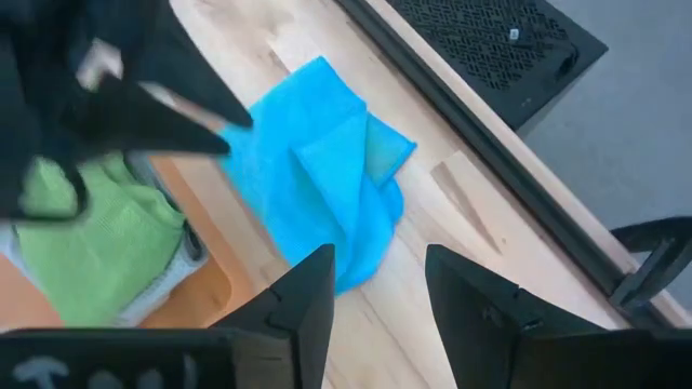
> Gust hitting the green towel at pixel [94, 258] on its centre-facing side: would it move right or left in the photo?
Left
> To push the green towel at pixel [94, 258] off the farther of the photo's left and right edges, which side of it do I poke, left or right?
Left
